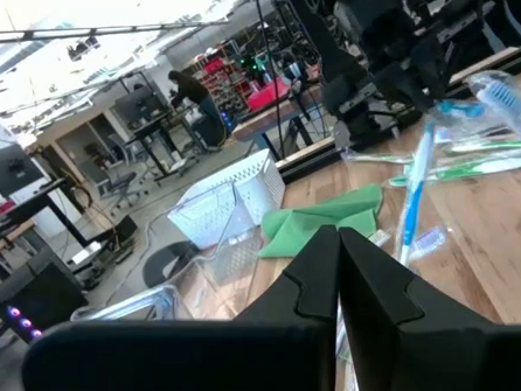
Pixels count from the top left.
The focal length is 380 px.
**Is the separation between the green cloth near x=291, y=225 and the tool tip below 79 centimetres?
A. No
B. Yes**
B.

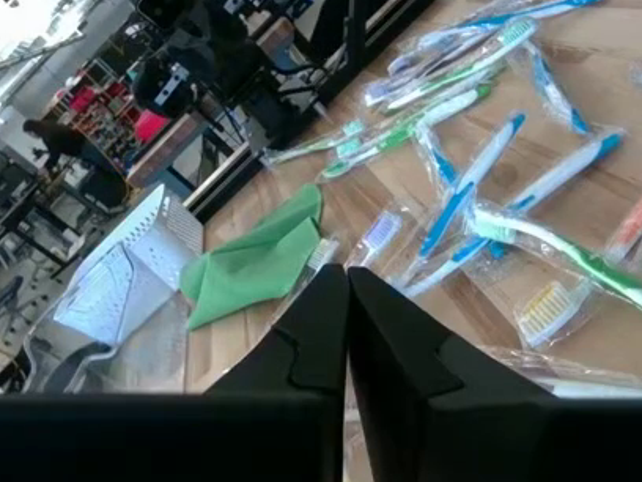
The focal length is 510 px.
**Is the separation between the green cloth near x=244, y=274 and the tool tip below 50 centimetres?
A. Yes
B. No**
A.

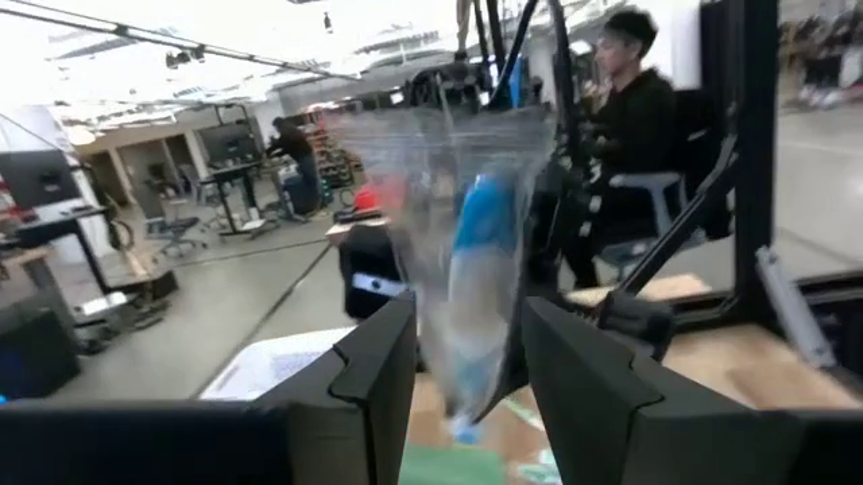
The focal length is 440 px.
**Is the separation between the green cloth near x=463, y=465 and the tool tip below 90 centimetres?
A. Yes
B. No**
A.

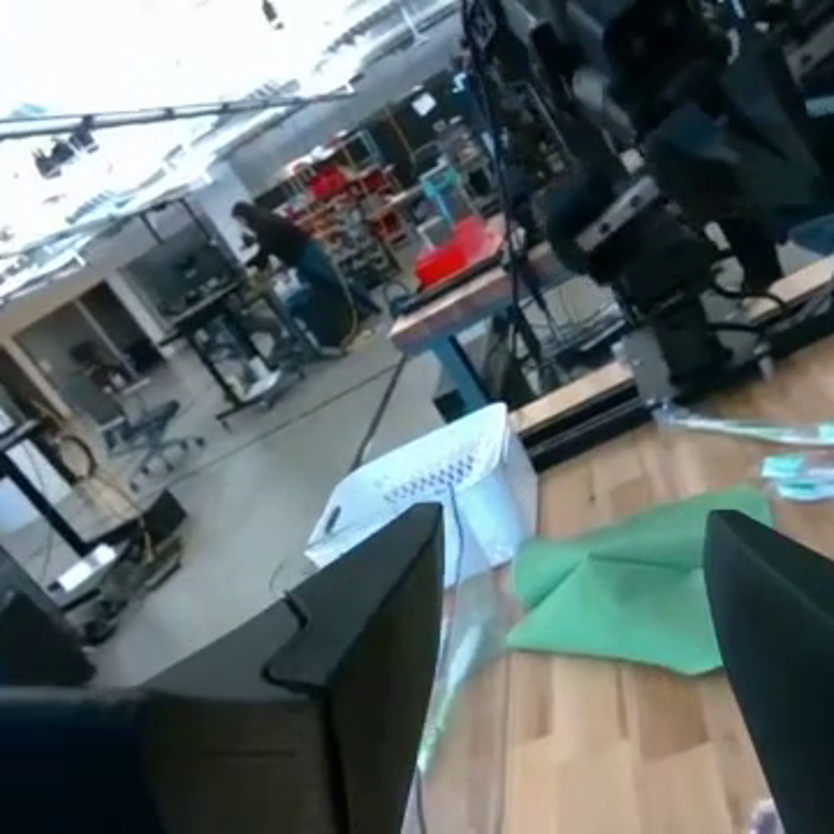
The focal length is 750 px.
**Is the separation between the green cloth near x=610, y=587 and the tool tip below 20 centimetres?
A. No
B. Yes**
A.

